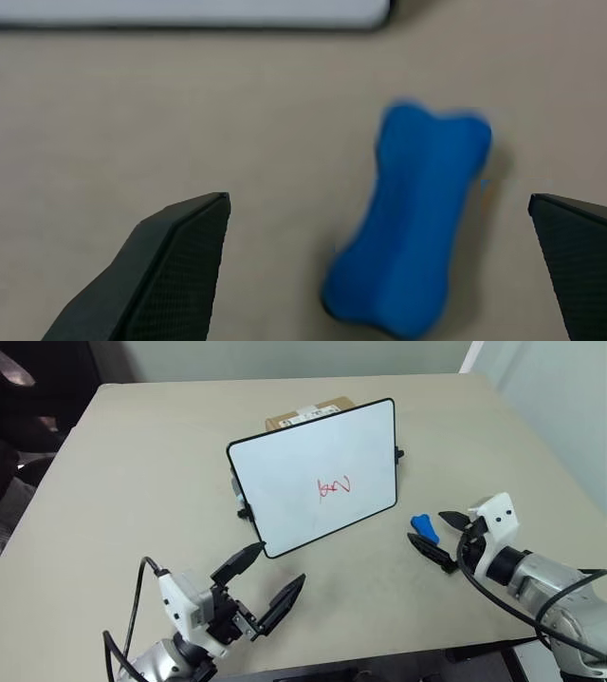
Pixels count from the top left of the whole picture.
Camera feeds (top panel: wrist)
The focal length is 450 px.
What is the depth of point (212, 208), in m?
0.09
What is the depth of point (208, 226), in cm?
8.7
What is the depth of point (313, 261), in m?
0.13
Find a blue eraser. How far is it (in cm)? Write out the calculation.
Position in the image: (410, 217)
Edge pixels: (374, 326), (442, 115)
Size in pixels = √((442 - 374)² + (326 - 115)²) = 222 px
True size ≈ 6.9 cm
Distance from the camera = focal length · true size / size in pixels = 450 · 6.9 / 222 = 14.0 cm
